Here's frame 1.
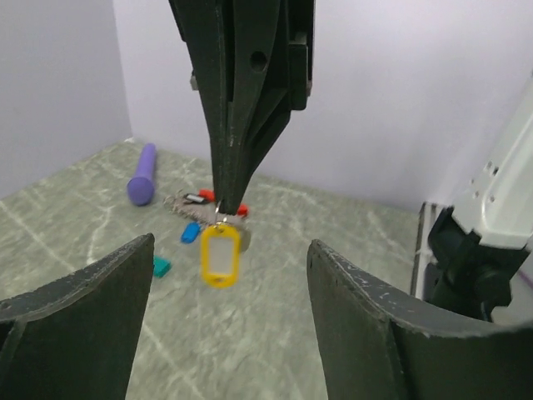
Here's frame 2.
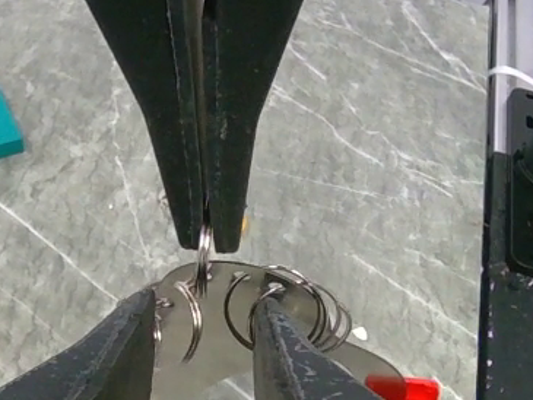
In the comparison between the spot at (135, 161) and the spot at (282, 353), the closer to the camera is the spot at (282, 353).
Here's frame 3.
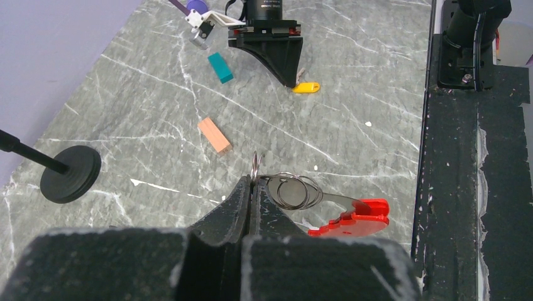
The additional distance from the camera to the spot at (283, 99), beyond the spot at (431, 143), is 9.4cm.
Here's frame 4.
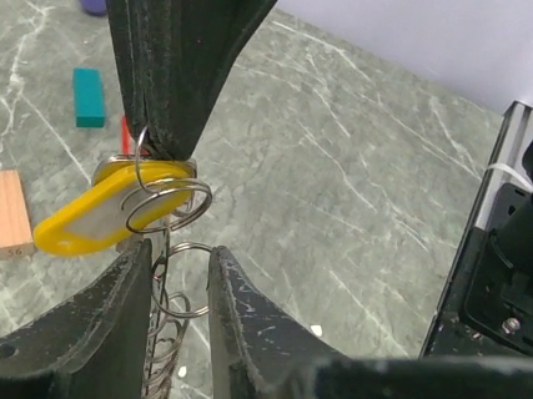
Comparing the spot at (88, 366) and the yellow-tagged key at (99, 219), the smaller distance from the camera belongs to the spot at (88, 366).
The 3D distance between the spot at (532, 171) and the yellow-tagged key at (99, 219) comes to 40.0cm.
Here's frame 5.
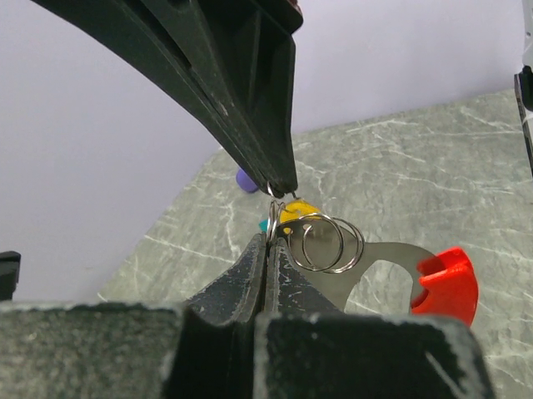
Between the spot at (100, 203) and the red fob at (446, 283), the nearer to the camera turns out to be the red fob at (446, 283).
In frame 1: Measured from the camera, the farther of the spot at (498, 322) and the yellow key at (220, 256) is the spot at (498, 322).
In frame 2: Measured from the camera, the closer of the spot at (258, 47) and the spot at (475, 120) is the spot at (258, 47).
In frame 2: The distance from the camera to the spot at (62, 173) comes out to 43.2cm.
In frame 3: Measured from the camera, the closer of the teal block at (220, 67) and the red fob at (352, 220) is the red fob.
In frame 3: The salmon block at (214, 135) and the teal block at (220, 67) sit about 15.7cm from each other.
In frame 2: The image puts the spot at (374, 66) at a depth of 57.0cm.
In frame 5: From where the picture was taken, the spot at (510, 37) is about 60.1cm away.
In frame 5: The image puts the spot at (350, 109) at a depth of 80.5cm.
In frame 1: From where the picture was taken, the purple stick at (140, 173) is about 66.8cm away.
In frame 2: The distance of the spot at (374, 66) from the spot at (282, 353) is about 49.7cm.
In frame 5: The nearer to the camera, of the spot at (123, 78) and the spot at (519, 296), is the spot at (519, 296).
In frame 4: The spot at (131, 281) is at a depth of 11.0cm.
